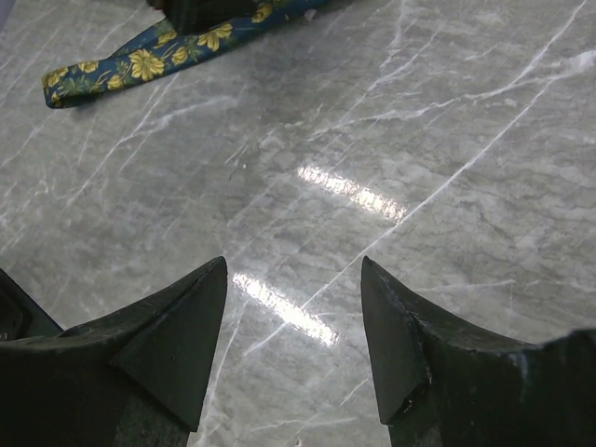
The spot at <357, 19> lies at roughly 33.5 centimetres from the camera.
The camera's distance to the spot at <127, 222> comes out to 39.8 centimetres.
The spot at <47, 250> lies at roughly 43.9 centimetres from the camera.
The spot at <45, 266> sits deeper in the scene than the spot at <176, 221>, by 6.3 centimetres.
